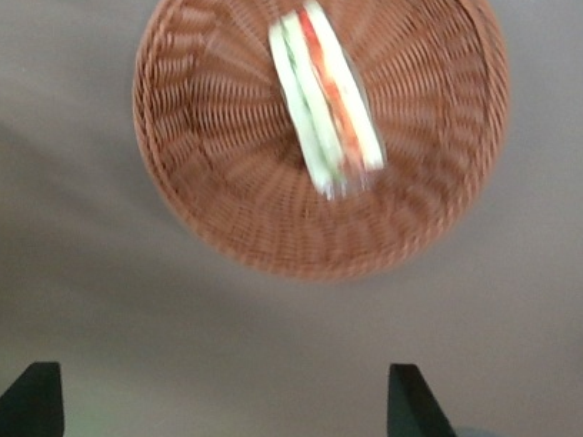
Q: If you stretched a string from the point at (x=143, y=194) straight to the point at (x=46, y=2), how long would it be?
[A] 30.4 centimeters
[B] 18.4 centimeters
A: B
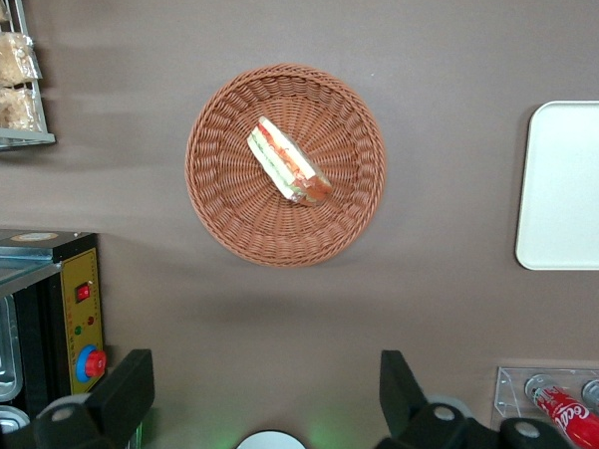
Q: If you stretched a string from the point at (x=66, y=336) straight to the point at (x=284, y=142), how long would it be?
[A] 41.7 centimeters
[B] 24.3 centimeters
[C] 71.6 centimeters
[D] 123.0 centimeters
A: A
